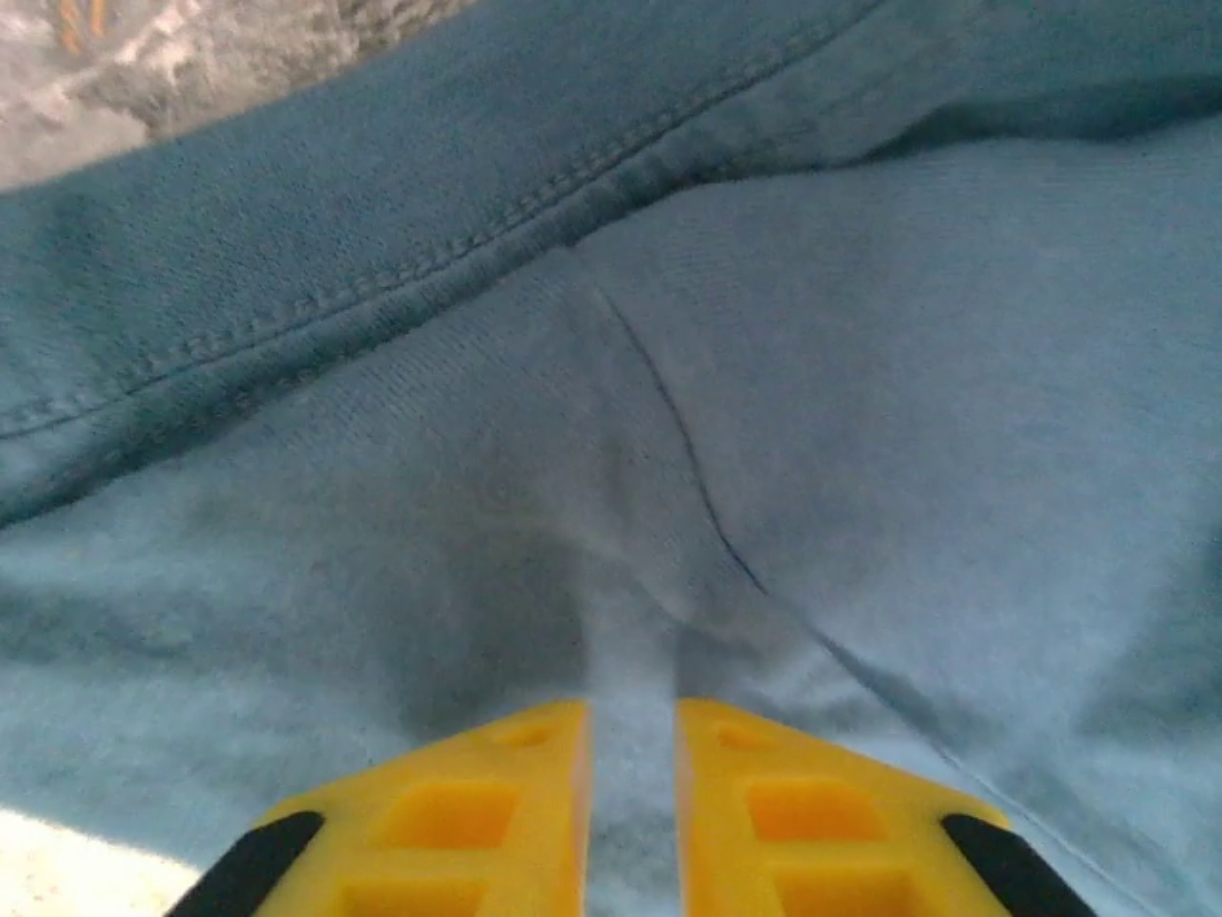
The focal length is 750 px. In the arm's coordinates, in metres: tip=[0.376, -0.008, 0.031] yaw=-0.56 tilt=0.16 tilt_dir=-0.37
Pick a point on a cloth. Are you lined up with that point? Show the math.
Cloth: at (638, 354)
Going straight down, the gripper lands at: (615, 672)
Error right in the image: about 0.003 m
Error up in the image: about 0.046 m
Image right, in the arm's axes = (cos(yaw), sin(yaw)) = (cos(-0.56), sin(-0.56)) = (0.847, -0.531)
Image up, in the arm's axes = (-sin(yaw), cos(yaw)) = (0.531, 0.847)
Move = error right * image right + error up * image up = 0.003 * (0.847, -0.531) + 0.046 * (0.531, 0.847) = (0.027, 0.037) m
Target = tip + move = (0.376, -0.008) + (0.027, 0.037) = (0.403, 0.029) m
Length of the move = sqrt(0.027^2 + 0.037^2) = 0.046 m
Lined up (within 0.02 m)? 0.046 >= 0.02, so no
